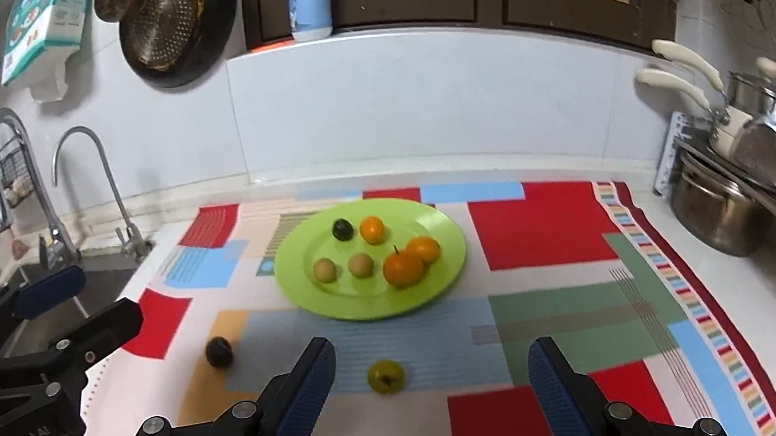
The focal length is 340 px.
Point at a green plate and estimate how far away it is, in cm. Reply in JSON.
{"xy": [348, 299], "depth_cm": 32.8}
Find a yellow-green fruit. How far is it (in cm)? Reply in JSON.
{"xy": [385, 374], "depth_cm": 24.1}
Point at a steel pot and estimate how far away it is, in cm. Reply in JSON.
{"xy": [710, 204], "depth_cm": 38.0}
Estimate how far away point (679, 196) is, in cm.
45.5
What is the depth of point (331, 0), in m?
0.392
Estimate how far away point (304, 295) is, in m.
0.321
